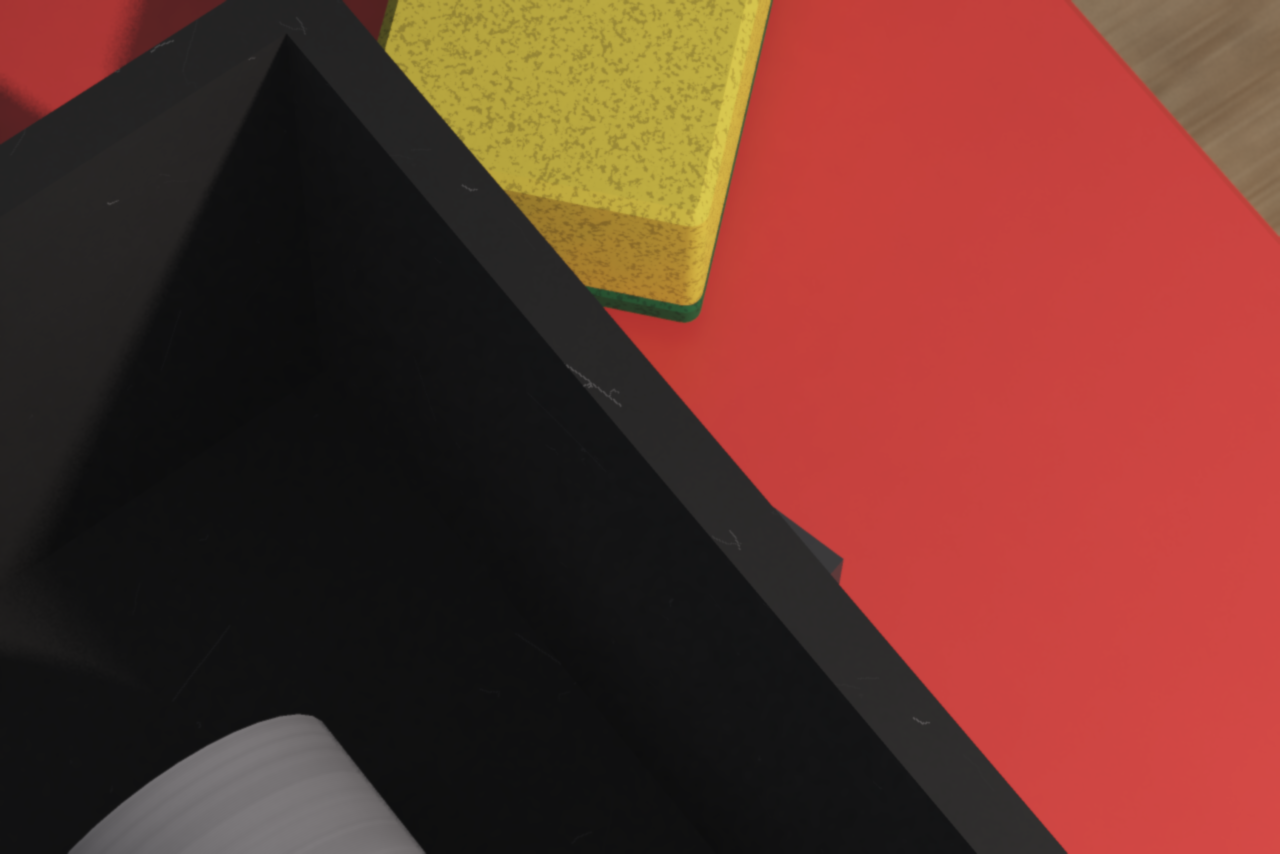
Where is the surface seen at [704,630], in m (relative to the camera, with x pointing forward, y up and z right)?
(0.620, -0.030, 0.010)

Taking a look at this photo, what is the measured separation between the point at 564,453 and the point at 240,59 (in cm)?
7.6

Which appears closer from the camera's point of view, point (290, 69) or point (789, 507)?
point (290, 69)

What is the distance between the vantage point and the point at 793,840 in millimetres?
646

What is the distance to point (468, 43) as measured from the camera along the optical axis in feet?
2.340

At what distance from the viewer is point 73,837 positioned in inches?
27.21

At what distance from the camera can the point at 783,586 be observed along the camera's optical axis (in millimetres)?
586

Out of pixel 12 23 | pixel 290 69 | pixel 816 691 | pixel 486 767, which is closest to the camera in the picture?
pixel 816 691

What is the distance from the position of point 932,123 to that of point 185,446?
0.486 ft

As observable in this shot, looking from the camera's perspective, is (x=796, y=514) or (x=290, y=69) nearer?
(x=290, y=69)

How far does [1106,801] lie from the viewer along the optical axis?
2.300ft

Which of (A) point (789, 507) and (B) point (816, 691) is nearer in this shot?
(B) point (816, 691)

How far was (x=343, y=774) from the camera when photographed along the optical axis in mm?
647

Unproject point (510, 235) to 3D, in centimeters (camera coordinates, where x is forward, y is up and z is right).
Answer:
(60.8, 2.8, -1.9)

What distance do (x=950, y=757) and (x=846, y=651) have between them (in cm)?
2.1

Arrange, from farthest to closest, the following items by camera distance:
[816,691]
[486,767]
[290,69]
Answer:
[486,767] > [290,69] > [816,691]

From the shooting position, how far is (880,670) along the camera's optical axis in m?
0.581

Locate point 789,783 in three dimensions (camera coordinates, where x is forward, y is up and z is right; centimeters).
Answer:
(62.9, -5.4, 2.2)

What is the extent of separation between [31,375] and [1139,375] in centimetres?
19.9

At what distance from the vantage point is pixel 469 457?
0.677m

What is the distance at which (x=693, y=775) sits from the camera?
675mm

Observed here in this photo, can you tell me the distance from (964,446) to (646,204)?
0.073m

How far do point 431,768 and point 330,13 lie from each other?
0.461 ft
